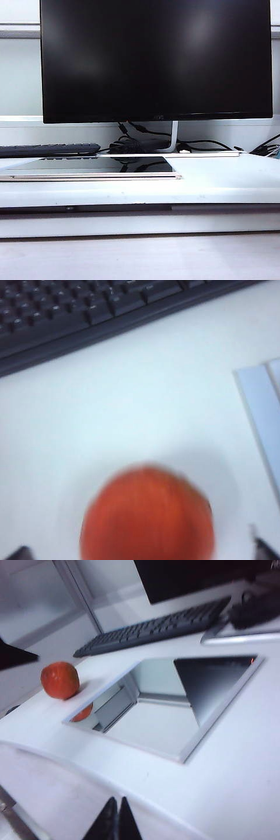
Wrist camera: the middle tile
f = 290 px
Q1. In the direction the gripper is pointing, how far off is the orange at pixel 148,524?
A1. 3.8 centimetres

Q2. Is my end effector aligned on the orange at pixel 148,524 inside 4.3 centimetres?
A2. Yep

